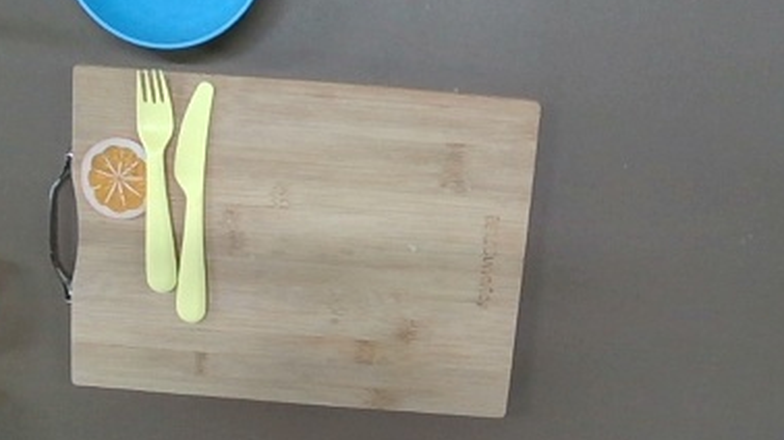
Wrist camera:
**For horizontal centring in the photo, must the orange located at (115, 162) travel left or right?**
right

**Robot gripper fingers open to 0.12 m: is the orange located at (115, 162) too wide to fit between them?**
no

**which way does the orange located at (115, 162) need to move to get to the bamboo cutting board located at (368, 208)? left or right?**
right

